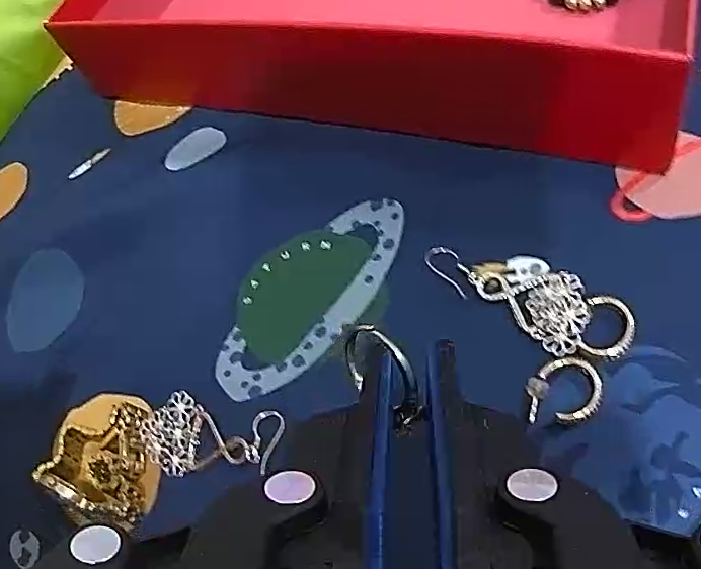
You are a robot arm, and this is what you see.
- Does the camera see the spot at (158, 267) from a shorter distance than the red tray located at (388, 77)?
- No
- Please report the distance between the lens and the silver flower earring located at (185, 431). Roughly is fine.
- 18 cm
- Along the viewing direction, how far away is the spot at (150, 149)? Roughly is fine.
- 24 cm
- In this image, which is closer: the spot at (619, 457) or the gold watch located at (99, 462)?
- The spot at (619, 457)
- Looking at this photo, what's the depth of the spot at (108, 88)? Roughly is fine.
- 25 cm
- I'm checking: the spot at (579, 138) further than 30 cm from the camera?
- No
